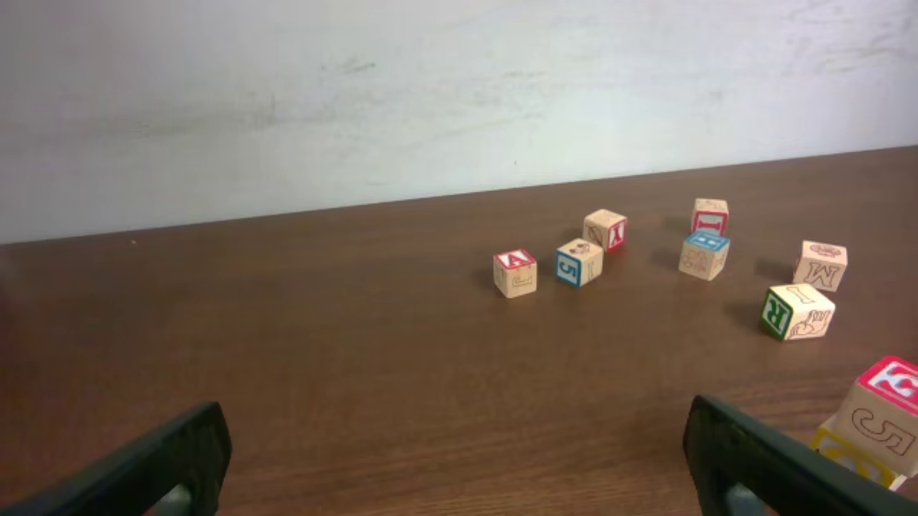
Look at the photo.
After going 0.5 meters forward, am I still short of the pale yellowish block seen at <821, 267>?
[A] No [B] Yes
Answer: [A] No
Gripper needs to go left or right to reach the pale yellowish block seen at <821, 267>?
[A] right [B] left
Answer: [A] right
